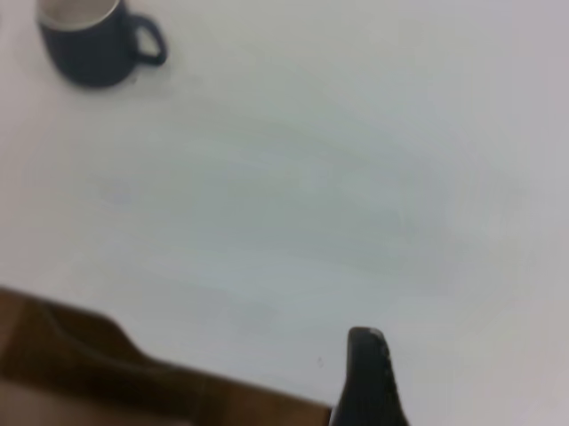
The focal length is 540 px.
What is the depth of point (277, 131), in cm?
57.3
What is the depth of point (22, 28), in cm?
61.9
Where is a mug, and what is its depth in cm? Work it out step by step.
Pixel: (93, 40)
Edges: (44, 44), (165, 44)
Apparent size = 165 − 44 = 121 px
Actual size ≈ 11.7 cm
Distance from the camera = focal length × actual size ÷ apparent size = 540 × 11.7 ÷ 121 = 52.2 cm
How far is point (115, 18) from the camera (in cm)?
51.7
